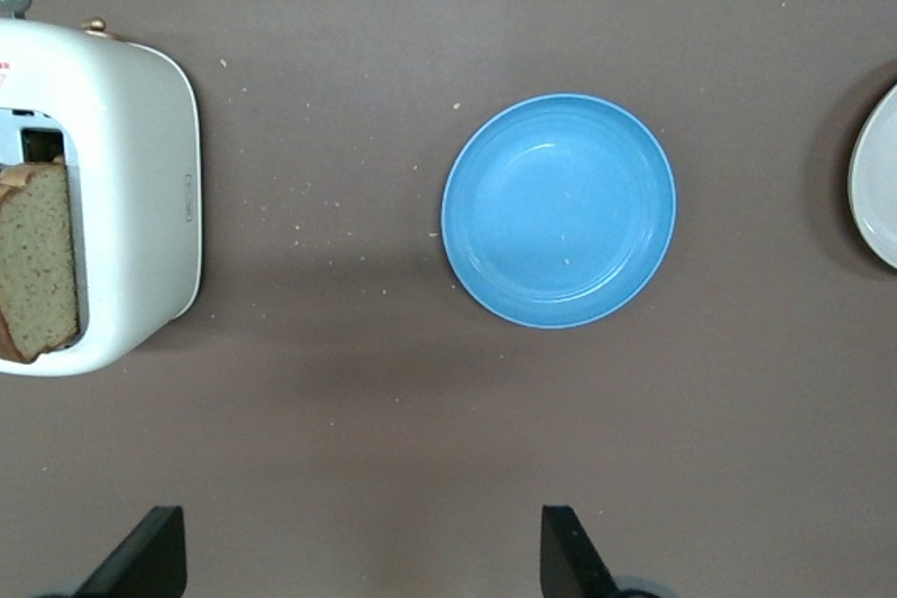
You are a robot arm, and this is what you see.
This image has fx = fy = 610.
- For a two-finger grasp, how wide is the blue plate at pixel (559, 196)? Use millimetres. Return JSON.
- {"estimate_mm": 198}
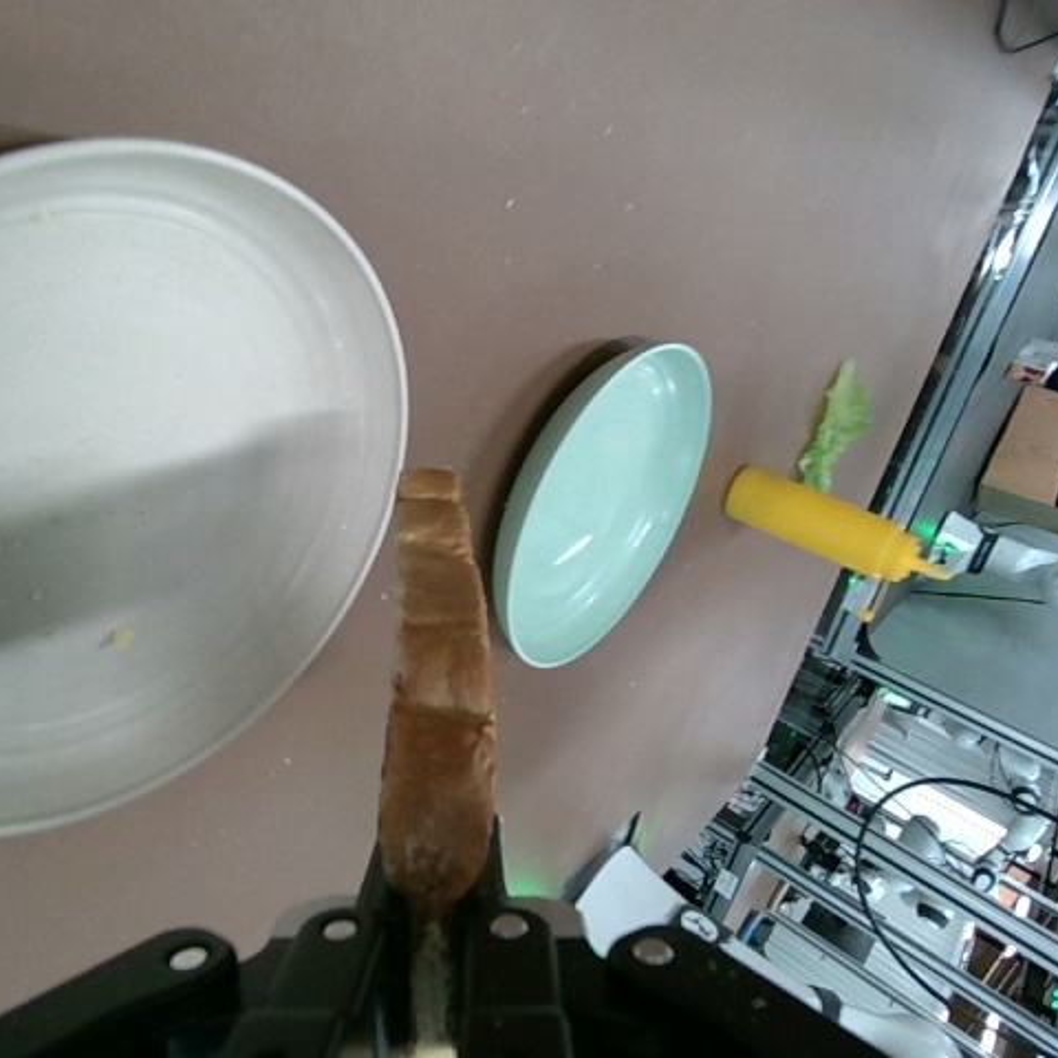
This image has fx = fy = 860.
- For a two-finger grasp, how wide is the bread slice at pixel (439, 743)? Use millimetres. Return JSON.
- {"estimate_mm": 16}
